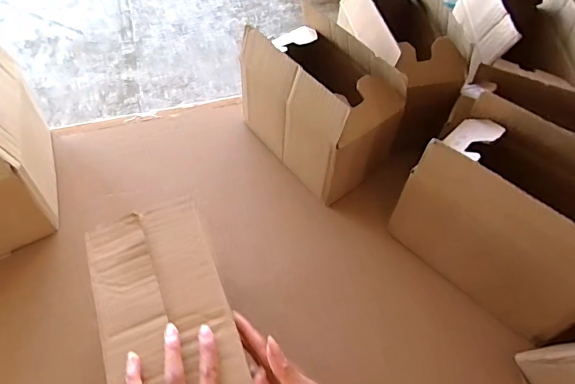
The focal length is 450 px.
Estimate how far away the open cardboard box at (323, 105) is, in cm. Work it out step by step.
Endpoints: (245, 28), (384, 159)
Physical size ≈ 30.5 cm
Size in the image = √((384 − 245)² + (159 − 28)²) = 191 px
Depth = focal length × physical size / size in the image = 450 × 30.5 / 191 = 71.9 cm
